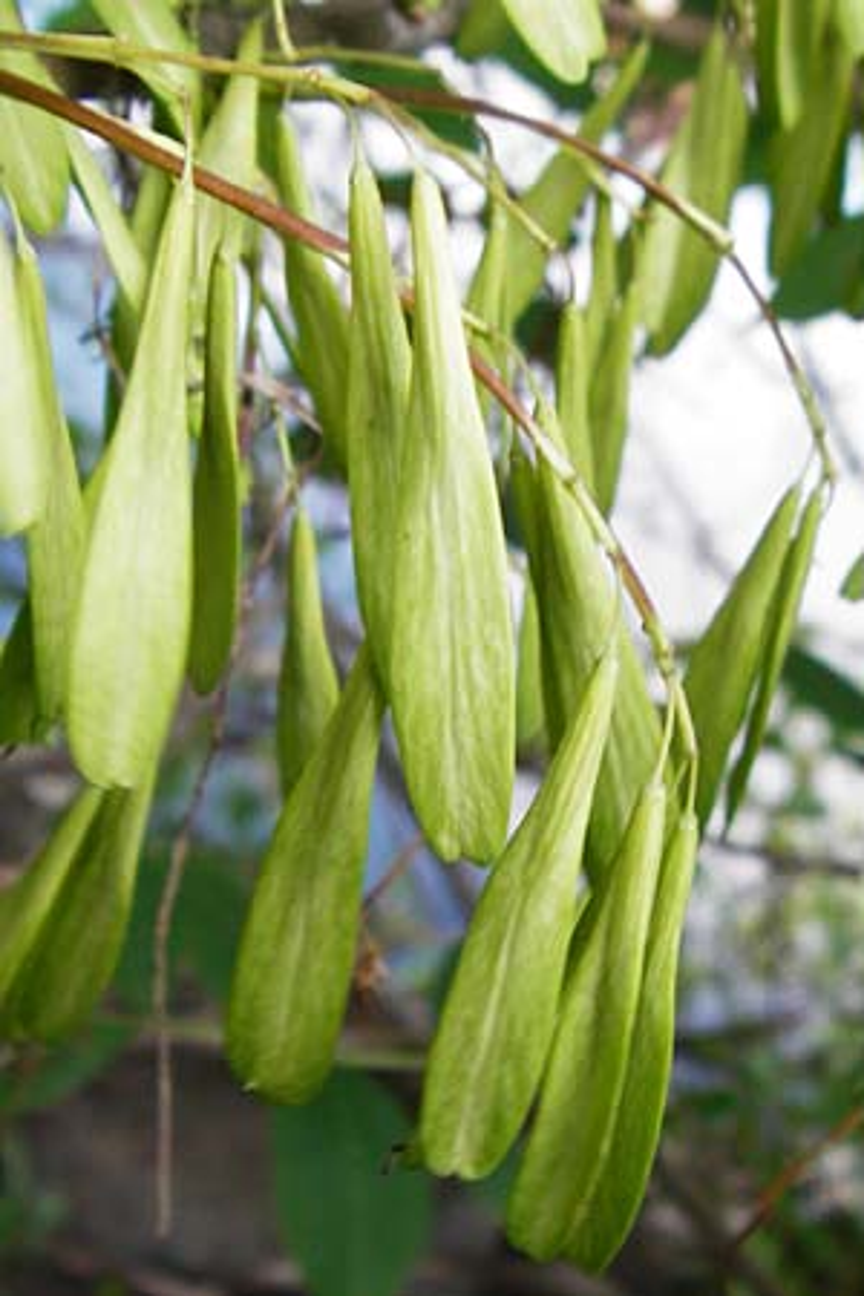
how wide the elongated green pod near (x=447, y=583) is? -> About 0.006 meters.
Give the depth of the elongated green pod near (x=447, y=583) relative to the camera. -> About 0.149 meters.
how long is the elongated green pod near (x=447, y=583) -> About 0.034 meters.
